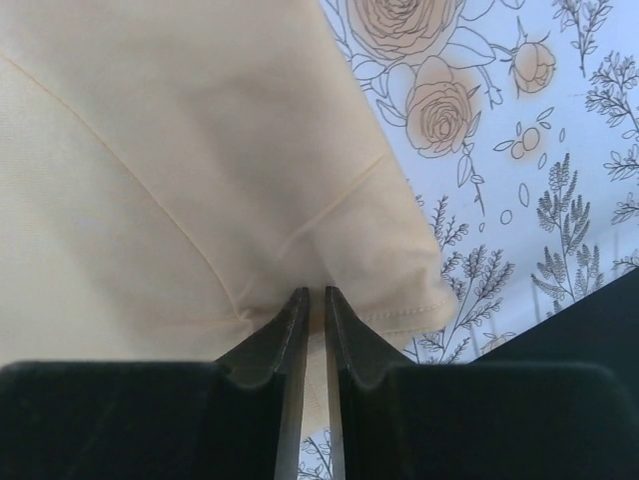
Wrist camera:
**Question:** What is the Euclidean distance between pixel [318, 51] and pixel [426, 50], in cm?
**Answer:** 3.8 cm

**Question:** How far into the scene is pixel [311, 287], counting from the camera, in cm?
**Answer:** 14.5 cm

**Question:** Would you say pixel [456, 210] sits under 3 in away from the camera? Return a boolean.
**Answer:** false

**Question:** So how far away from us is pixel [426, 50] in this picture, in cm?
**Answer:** 12.9 cm

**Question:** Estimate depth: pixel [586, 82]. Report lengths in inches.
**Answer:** 5.9 in

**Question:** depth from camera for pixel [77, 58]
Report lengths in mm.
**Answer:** 103 mm

